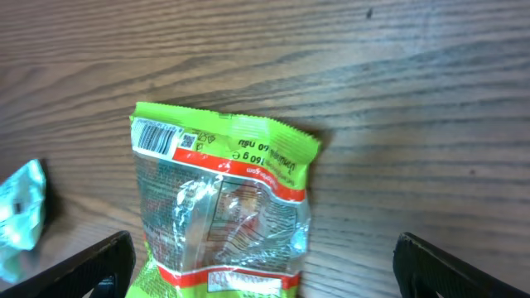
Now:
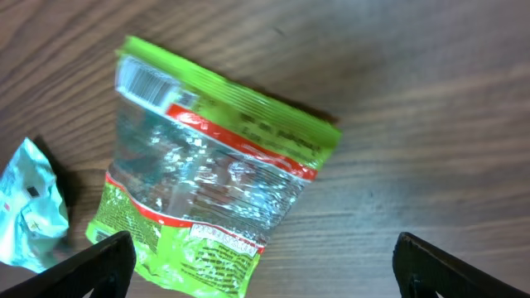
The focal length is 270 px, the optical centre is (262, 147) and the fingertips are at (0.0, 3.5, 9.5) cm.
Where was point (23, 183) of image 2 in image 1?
[14, 198]
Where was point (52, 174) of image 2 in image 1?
[42, 195]
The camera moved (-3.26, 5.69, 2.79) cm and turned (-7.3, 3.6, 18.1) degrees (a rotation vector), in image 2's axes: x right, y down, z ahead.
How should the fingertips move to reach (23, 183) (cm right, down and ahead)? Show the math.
Same point in image 1: (14, 198)
Lens distortion: small
With the camera's turn undone = (14, 198) rotated by (7.3, -3.6, -18.1) degrees = (15, 244)
Disparity in y = 244 − 183 = 61 px
Pixels from centre = 244 − 147 = 97 px
Depth = (focal length × move down − pixels from centre × move ahead) / disparity = (270 × 5.69 − 97 × 2.79) / 61 = (1536.3 − 270.63) / 61 = 1265.67 / 61 = 20.7 cm
Right of the camera ≈ -18.6 cm
Down from the camera ≈ 2.8 cm
Offset = (right, down, depth) − fingertips = (-18.6, 2.8, 20.7) − (0.0, 3.5, 9.5) = (-18.6, -0.7, 11.2) cm
Between the fingers? no
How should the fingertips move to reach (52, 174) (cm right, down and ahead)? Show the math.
Same point in image 1: (42, 195)
Lens distortion: small
With the camera's turn undone = (42, 195) rotated by (7.3, -3.6, -18.1) degrees = (42, 232)
Disparity in y = 232 − 174 = 58 px
Pixels from centre = 232 − 147 = 85 px
Depth = (focal length × move down − pixels from centre × move ahead) / disparity = (270 × 5.69 − 85 × 2.79) / 58 = (1536.3 − 237.15) / 58 = 1299.15 / 58 = 22.4 cm
Right of the camera ≈ -17.7 cm
Down from the camera ≈ 2.2 cm
Offset = (right, down, depth) − fingertips = (-17.7, 2.2, 22.4) − (0.0, 3.5, 9.5) = (-17.7, -1.3, 12.9) cm
Between the fingers? no
